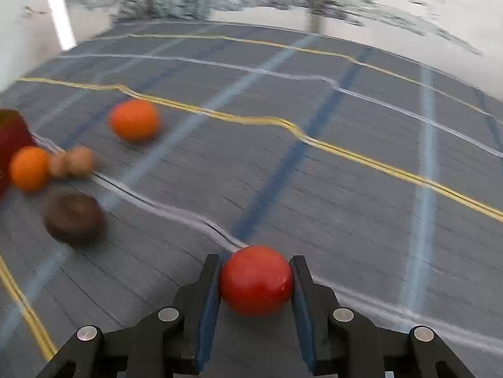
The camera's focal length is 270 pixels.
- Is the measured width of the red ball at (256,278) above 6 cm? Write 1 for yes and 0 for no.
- 0
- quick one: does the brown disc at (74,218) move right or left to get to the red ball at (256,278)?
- right
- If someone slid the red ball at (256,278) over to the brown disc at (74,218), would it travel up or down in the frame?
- up
